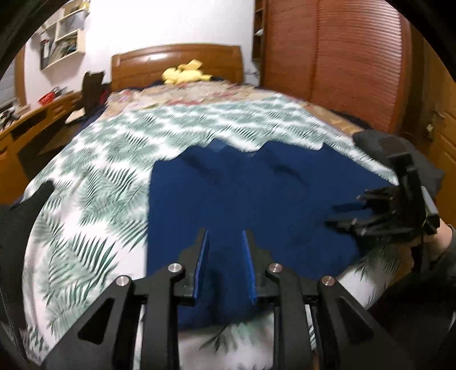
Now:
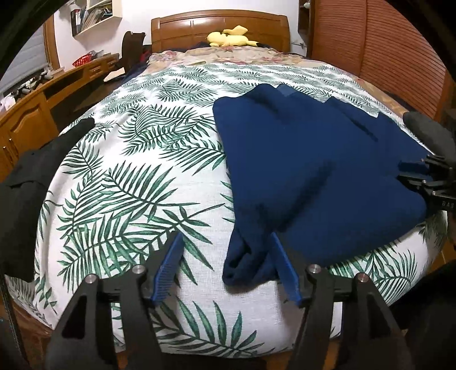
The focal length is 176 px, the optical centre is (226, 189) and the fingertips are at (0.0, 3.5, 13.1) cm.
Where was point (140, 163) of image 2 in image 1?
[92, 235]
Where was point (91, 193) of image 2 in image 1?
[59, 263]
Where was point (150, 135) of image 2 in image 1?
[99, 204]
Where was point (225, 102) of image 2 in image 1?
[161, 166]
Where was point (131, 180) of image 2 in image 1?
[86, 252]
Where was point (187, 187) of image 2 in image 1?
[126, 261]
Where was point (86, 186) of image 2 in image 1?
[54, 255]
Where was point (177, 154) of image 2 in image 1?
[119, 228]
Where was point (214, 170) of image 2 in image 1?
[145, 246]
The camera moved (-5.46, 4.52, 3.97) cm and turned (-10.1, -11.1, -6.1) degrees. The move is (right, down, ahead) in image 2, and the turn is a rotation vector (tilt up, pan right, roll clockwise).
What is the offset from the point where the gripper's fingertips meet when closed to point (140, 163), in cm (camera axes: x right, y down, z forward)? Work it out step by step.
Same point in image 1: (92, 235)
Lens distortion: too large to triangulate
Depth ≈ 20.7 cm
Right of the camera ≈ -11.2 cm
Down from the camera ≈ -3.4 cm
From the fingertips = (right, down, depth) − fingertips = (-11.2, -3.4, 20.7) − (0.0, 3.5, 13.1) = (-11.2, -6.9, 7.6) cm
Between the fingers? no
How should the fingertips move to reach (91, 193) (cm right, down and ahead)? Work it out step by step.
Same point in image 1: (59, 263)
Lens distortion: too large to triangulate
Depth ≈ 16.4 cm
Right of the camera ≈ -16.1 cm
Down from the camera ≈ 0.6 cm
From the fingertips = (right, down, depth) − fingertips = (-16.1, 0.6, 16.4) − (0.0, 3.5, 13.1) = (-16.1, -2.9, 3.3) cm
Between the fingers? no
